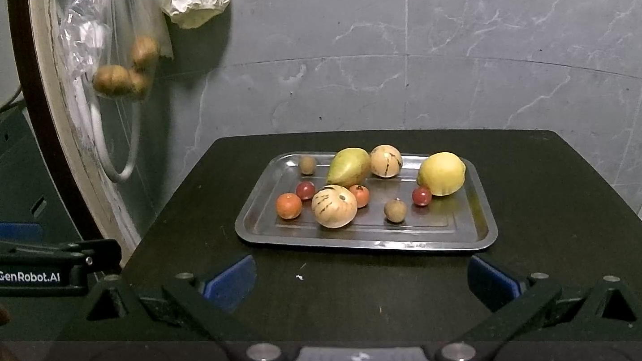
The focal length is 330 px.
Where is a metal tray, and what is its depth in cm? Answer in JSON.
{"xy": [475, 237], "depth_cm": 37.5}
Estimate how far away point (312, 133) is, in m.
0.64
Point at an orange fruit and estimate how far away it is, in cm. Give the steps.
Position in the image: (289, 205)
Edges: (288, 193), (288, 220)
Size in the image = 220 - 193 = 27 px
Real size: about 3.4 cm
Distance from the camera = focal length * real size / size in the image = 330 * 3.4 / 27 = 41.6 cm
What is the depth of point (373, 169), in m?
0.48
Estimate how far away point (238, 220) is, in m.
0.40
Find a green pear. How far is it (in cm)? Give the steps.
Position in the image: (348, 166)
Edges: (330, 163), (370, 171)
Size in the image = sqrt((370 - 330)^2 + (171 - 163)^2) = 41 px
Real size: about 5.6 cm
Distance from the camera = focal length * real size / size in the image = 330 * 5.6 / 41 = 45.1 cm
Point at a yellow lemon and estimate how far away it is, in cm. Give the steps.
Position in the image: (441, 174)
Edges: (423, 160), (461, 187)
Size in the image = sqrt((461 - 423)^2 + (187 - 160)^2) = 47 px
Real size: about 6.0 cm
Distance from the camera = focal length * real size / size in the image = 330 * 6.0 / 47 = 42.1 cm
